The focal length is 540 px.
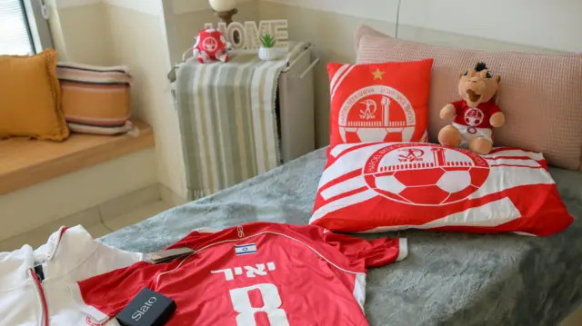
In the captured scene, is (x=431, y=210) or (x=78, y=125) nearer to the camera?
(x=431, y=210)

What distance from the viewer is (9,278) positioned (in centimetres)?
129

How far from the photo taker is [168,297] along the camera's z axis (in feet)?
4.11

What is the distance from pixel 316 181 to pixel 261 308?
0.64 meters

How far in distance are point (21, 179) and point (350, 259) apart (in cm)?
171

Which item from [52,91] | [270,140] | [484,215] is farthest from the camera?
[52,91]

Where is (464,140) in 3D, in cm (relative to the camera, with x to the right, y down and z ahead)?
(54, -7, 170)

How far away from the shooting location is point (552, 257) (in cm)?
140

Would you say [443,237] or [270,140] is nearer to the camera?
[443,237]

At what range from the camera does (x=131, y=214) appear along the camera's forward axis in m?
2.85

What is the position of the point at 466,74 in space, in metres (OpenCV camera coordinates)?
(0.54, -0.28, 1.69)

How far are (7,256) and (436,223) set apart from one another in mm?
1093

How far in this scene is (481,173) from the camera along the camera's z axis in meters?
1.48

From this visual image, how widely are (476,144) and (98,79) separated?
6.05 ft

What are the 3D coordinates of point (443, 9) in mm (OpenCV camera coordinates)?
(555, -560, 1976)

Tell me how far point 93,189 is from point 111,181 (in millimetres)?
100

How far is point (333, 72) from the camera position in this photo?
1.85m

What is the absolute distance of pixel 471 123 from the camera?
1.66 m

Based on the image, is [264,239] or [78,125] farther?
[78,125]

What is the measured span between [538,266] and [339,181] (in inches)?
22.3

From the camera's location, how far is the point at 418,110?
5.70 feet

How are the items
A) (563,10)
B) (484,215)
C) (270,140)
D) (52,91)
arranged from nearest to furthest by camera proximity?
(484,215)
(563,10)
(270,140)
(52,91)

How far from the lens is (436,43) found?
6.68 ft
